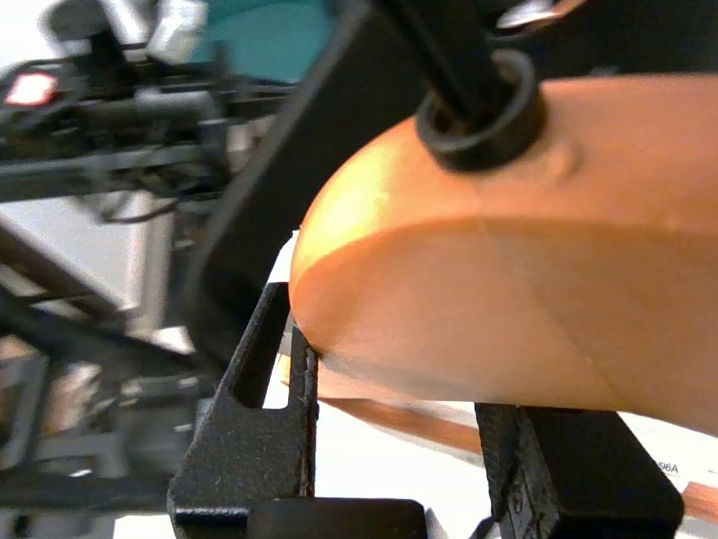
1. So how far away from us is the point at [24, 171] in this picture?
The point at [24, 171] sits about 43.5 cm away.
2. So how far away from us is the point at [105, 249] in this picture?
The point at [105, 249] sits about 158.6 cm away.
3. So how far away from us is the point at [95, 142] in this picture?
The point at [95, 142] sits about 43.0 cm away.
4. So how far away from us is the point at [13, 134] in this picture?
The point at [13, 134] sits about 41.1 cm away.
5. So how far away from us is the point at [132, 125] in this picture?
The point at [132, 125] sits about 42.5 cm away.
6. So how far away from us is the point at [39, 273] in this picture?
The point at [39, 273] sits about 138.1 cm away.
